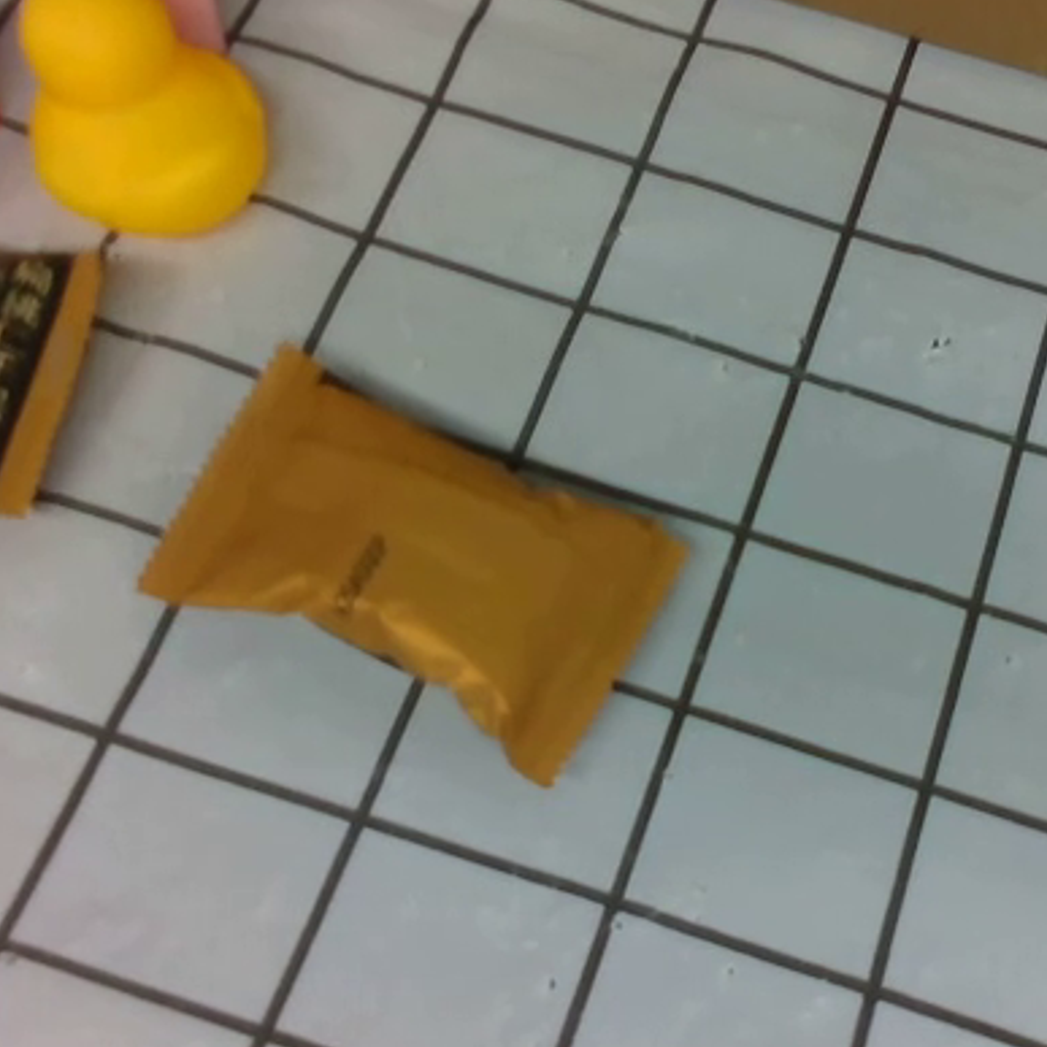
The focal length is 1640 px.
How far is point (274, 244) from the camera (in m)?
0.348
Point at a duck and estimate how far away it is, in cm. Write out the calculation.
Location: (150, 123)
Endpoints: (33, 109), (254, 86)
Apparent size = sqrt((254 - 33)^2 + (109 - 86)^2) = 222 px
Real size: about 4.3 cm
Depth = focal length * real size / apparent size = 1640 * 4.3 / 222 = 31.8 cm
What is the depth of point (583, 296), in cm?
34.9
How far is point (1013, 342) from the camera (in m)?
0.354
